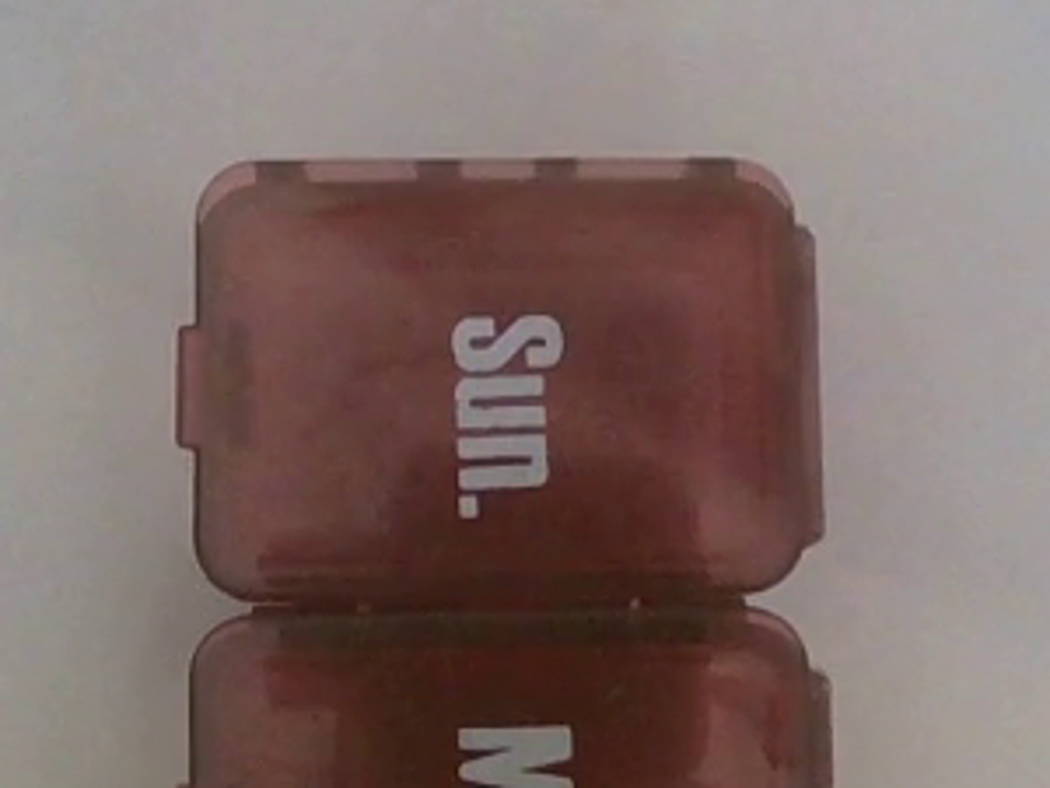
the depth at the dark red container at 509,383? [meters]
0.083 m
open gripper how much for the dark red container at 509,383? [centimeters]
2.7 cm
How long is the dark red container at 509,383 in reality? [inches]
1.6 in
